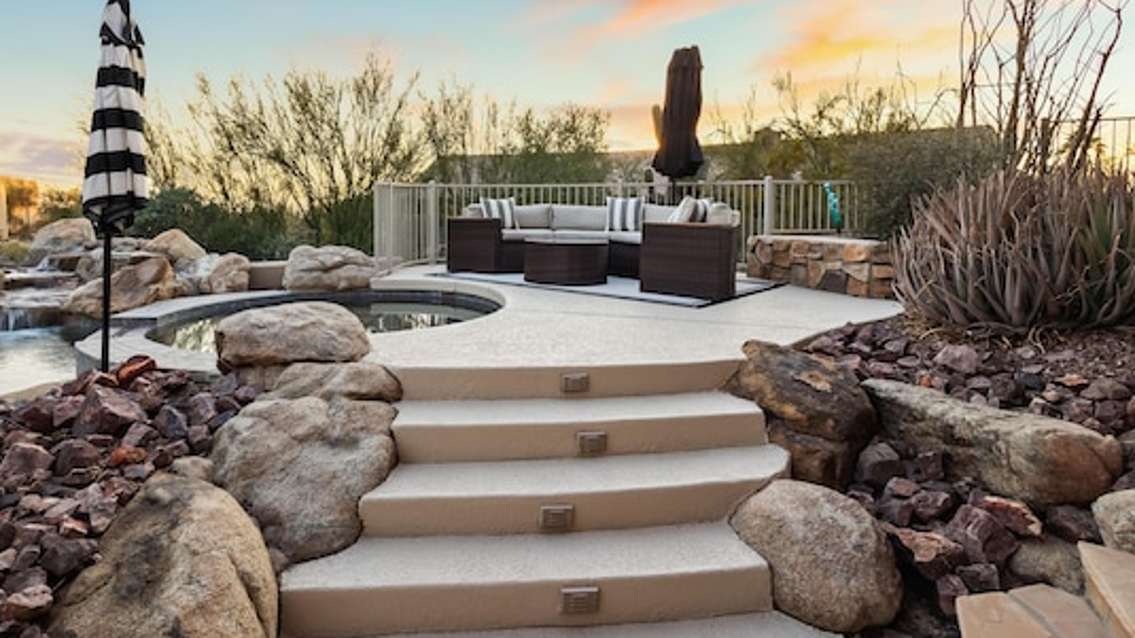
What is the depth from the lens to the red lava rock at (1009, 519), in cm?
261.9
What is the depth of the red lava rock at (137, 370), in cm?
352.5
